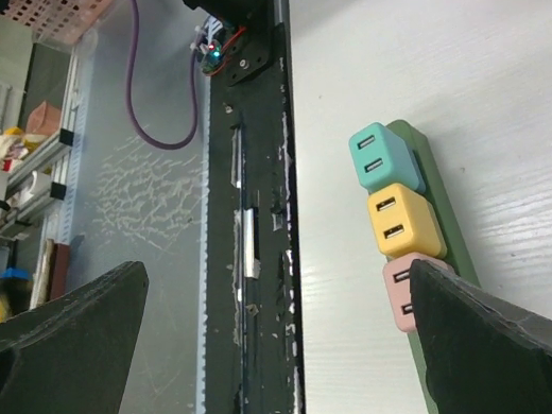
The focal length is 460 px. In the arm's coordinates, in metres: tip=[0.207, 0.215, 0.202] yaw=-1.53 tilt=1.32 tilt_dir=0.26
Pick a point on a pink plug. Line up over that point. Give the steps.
Pink plug: at (396, 271)
Spot straight below the gripper: (479, 324)
Offset right in the picture ≈ -0.016 m
Offset up in the picture ≈ 0.024 m
Picture right, in the arm's axes = (cos(yaw), sin(yaw)) = (cos(-1.53), sin(-1.53)) = (0.041, -0.999)
Picture up, in the arm's axes = (-sin(yaw), cos(yaw)) = (0.999, 0.041)
Move = offset right * picture right + offset up * picture up = -0.016 * (0.041, -0.999) + 0.024 * (0.999, 0.041) = (0.023, 0.017) m
Goal = tip + move = (0.207, 0.215) + (0.023, 0.017) = (0.230, 0.232) m
Length of the move = sqrt(0.023^2 + 0.017^2) = 0.029 m
Lined up already (within 0.02 m)? 0.029 >= 0.02, so no
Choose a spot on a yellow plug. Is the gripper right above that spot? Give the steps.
Yellow plug: at (402, 214)
Spot straight below the gripper: (479, 324)
Offset right in the picture ≈ -0.009 m
Offset up in the picture ≈ 0.054 m
Picture right, in the arm's axes = (cos(yaw), sin(yaw)) = (cos(-1.53), sin(-1.53)) = (0.041, -0.999)
Picture up, in the arm's axes = (-sin(yaw), cos(yaw)) = (0.999, 0.041)
Move = offset right * picture right + offset up * picture up = -0.009 * (0.041, -0.999) + 0.054 * (0.999, 0.041) = (0.054, 0.011) m
Goal = tip + move = (0.207, 0.215) + (0.054, 0.011) = (0.261, 0.226) m
Length of the move = sqrt(0.054^2 + 0.011^2) = 0.055 m
Lined up (within 0.02 m)? 0.055 >= 0.02, so no
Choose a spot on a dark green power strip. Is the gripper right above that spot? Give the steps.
Dark green power strip: at (459, 260)
Spot straight below the gripper: (479, 324)
Offset right in the picture ≈ 0.002 m
Offset up in the picture ≈ 0.037 m
Picture right, in the arm's axes = (cos(yaw), sin(yaw)) = (cos(-1.53), sin(-1.53)) = (0.041, -0.999)
Picture up, in the arm's axes = (-sin(yaw), cos(yaw)) = (0.999, 0.041)
Move = offset right * picture right + offset up * picture up = 0.002 * (0.041, -0.999) + 0.037 * (0.999, 0.041) = (0.037, 0.000) m
Goal = tip + move = (0.207, 0.215) + (0.037, 0.000) = (0.244, 0.215) m
Length of the move = sqrt(0.037^2 + 0.000^2) = 0.037 m
Lined up (within 0.02 m)? 0.037 >= 0.02, so no
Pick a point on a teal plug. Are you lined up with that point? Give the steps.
Teal plug: at (383, 159)
Spot straight below the gripper: (479, 324)
Offset right in the picture ≈ -0.017 m
Offset up in the picture ≈ 0.092 m
Picture right, in the arm's axes = (cos(yaw), sin(yaw)) = (cos(-1.53), sin(-1.53)) = (0.041, -0.999)
Picture up, in the arm's axes = (-sin(yaw), cos(yaw)) = (0.999, 0.041)
Move = offset right * picture right + offset up * picture up = -0.017 * (0.041, -0.999) + 0.092 * (0.999, 0.041) = (0.091, 0.021) m
Goal = tip + move = (0.207, 0.215) + (0.091, 0.021) = (0.298, 0.236) m
Length of the move = sqrt(0.091^2 + 0.021^2) = 0.093 m
Lined up (within 0.02 m)? 0.093 >= 0.02, so no
